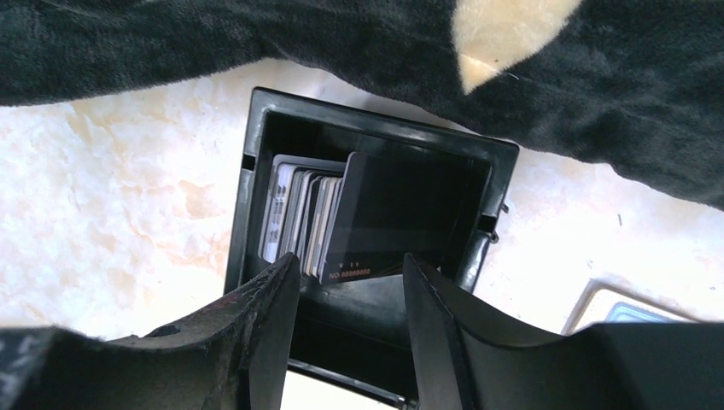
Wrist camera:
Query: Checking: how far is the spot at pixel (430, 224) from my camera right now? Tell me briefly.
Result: The range from the camera to the spot at pixel (430, 224) is 194 millimetres.
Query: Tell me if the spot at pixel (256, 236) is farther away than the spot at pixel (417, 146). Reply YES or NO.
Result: YES
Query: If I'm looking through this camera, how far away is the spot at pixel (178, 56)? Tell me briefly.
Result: Seen from the camera, the spot at pixel (178, 56) lies at a depth of 176 millimetres.
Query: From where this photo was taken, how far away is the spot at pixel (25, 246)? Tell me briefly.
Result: The spot at pixel (25, 246) has a depth from the camera of 317 millimetres.
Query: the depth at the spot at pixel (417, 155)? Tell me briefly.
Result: The z-distance from the camera to the spot at pixel (417, 155) is 180 millimetres.
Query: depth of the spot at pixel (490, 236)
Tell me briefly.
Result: Relative to the camera, the spot at pixel (490, 236) sits at a depth of 163 millimetres.
